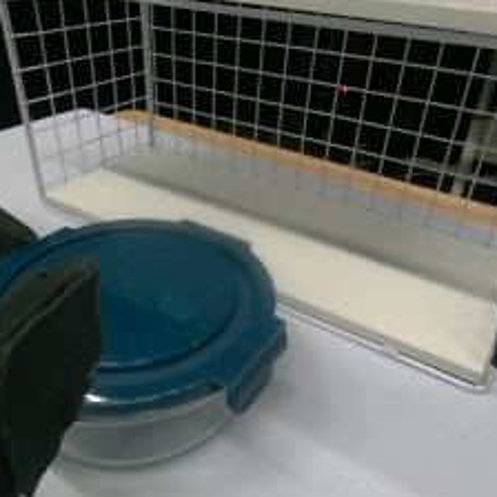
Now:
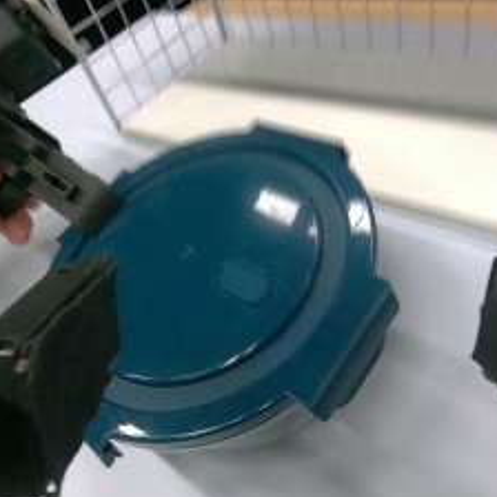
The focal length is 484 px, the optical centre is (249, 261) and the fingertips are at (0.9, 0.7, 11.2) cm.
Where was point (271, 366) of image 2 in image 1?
[198, 363]
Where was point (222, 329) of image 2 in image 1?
[160, 337]
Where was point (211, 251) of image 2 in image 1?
[149, 288]
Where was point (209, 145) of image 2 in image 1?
[142, 222]
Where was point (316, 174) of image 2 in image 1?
[230, 254]
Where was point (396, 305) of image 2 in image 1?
[285, 341]
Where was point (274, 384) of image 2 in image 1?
[201, 373]
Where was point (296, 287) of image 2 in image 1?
[218, 317]
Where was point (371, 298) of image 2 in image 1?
[274, 335]
